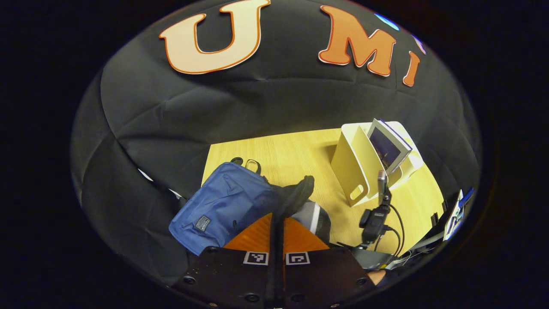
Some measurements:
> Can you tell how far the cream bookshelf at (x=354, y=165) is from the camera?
0.367 metres
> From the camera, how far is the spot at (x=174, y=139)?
0.475 metres
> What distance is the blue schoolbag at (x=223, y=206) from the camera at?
0.252 metres
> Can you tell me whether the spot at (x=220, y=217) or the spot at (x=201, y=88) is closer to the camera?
the spot at (x=220, y=217)
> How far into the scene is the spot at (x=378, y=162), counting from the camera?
0.339 metres
